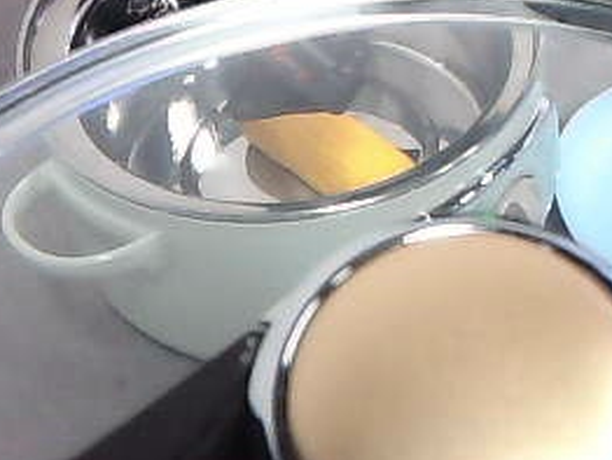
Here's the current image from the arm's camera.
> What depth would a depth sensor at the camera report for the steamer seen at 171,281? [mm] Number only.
460
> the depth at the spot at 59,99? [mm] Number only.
198
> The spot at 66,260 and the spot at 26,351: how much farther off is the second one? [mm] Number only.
71
